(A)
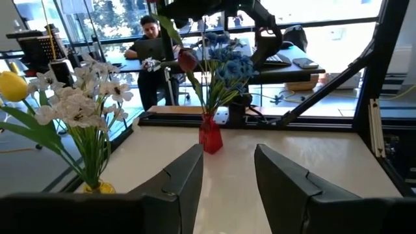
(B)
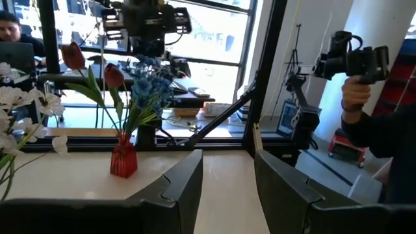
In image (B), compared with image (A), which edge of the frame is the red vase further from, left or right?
right

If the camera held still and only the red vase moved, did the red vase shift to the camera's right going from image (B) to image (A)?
yes

